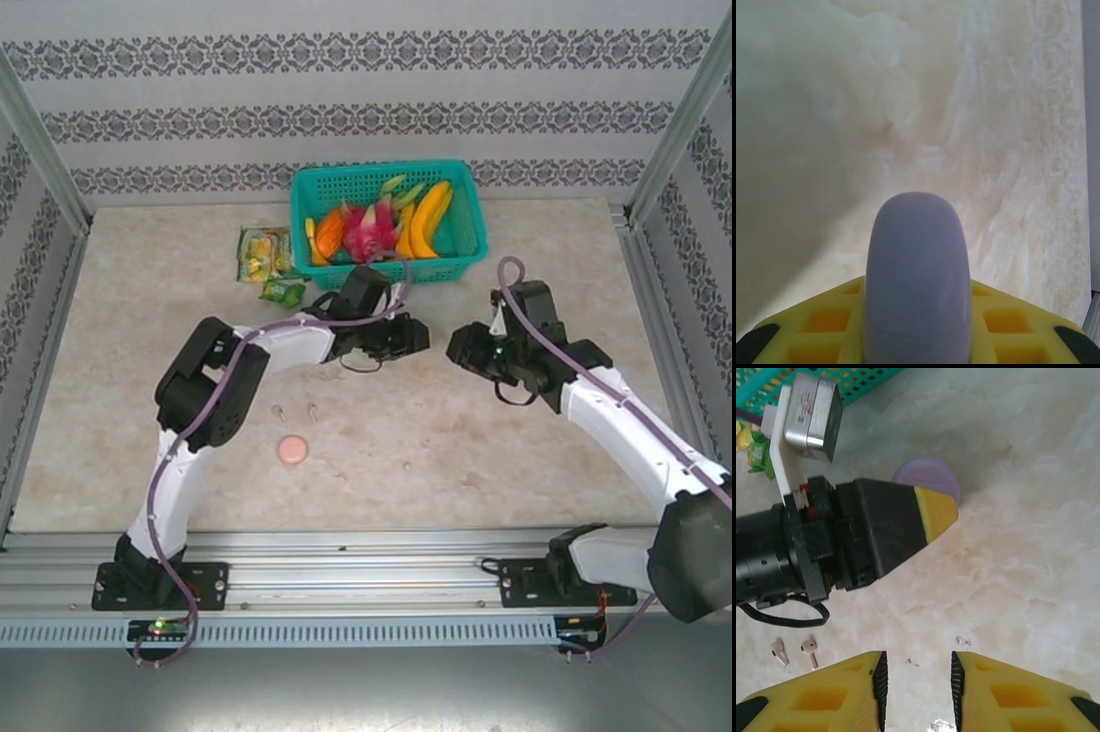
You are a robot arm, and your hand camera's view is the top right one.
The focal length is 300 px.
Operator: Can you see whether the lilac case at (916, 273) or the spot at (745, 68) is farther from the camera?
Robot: spot at (745, 68)
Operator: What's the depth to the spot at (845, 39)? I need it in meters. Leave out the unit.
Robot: 0.111
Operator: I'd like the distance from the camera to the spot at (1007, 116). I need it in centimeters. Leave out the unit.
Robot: 22.2
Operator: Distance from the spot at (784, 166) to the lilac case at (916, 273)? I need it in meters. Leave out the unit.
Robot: 0.062
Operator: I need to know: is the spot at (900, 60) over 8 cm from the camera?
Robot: yes
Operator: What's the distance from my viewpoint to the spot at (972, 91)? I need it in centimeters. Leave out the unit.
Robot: 18.2
